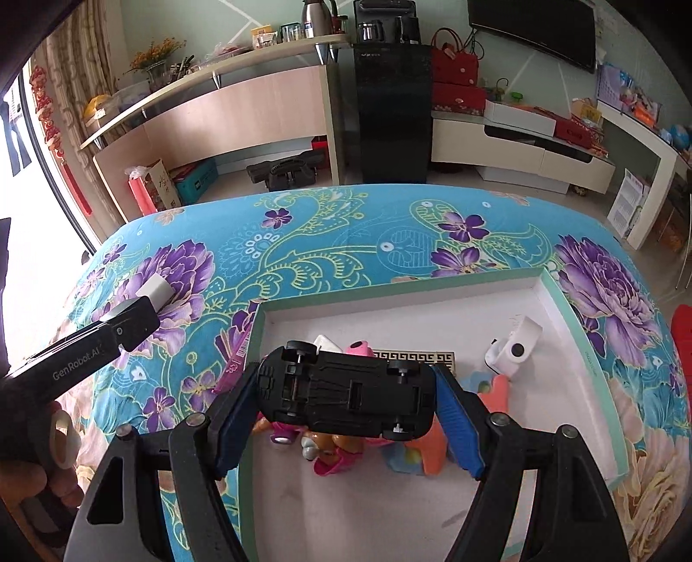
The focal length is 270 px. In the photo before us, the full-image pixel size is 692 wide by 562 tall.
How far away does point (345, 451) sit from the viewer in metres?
0.140

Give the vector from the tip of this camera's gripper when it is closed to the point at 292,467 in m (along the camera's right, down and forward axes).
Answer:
(-0.040, 0.088, 0.034)

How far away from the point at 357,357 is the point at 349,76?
4.669 ft

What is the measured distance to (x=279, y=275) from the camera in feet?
0.937

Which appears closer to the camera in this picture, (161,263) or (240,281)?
(240,281)

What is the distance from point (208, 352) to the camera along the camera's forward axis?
23.4cm

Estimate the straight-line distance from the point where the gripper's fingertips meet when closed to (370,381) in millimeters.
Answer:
31

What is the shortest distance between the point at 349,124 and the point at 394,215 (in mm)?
1187

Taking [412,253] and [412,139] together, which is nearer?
[412,253]

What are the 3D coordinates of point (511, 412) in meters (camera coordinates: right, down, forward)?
(0.133, 0.092, 0.167)

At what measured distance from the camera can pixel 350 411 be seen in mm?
96

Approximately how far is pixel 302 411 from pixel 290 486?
111mm

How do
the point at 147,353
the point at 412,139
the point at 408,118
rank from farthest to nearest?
the point at 412,139, the point at 408,118, the point at 147,353

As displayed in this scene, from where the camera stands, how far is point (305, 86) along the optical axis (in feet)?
3.214

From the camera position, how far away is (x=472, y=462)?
6.2 cm

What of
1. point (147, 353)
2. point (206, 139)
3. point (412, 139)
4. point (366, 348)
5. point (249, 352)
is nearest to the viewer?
point (366, 348)

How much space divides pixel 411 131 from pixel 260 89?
0.781 metres

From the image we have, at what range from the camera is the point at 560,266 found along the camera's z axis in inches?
9.85

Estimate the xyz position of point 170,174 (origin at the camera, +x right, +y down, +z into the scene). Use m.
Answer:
(-1.090, -0.766, 1.262)

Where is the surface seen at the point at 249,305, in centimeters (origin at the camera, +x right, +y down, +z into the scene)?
(-10.0, 0.8, 26.7)

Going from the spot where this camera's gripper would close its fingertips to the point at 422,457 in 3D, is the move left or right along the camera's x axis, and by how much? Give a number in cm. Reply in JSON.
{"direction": "right", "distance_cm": 4.9}

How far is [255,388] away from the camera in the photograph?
10.0cm

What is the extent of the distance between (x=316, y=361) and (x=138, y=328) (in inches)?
6.27

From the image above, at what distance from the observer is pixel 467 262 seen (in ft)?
0.891

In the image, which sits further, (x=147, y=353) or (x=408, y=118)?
(x=408, y=118)

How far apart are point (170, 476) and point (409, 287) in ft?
0.905

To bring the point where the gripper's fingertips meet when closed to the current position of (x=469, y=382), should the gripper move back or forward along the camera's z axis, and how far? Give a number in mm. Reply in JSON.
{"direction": "forward", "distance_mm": 43}
